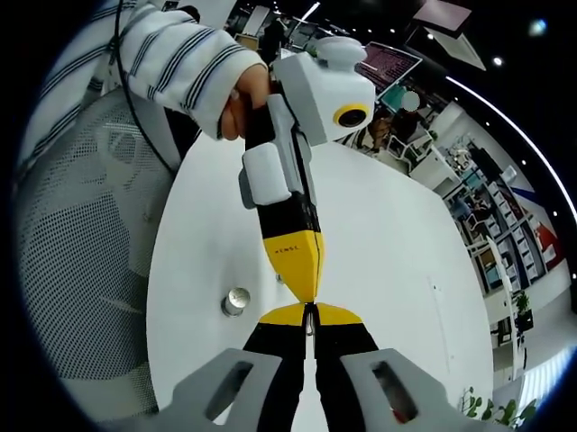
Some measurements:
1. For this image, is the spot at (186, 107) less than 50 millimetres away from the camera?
nope
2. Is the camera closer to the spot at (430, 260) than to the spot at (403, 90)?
yep
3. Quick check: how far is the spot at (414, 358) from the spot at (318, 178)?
428 millimetres
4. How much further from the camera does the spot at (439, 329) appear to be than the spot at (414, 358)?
About 70 millimetres.
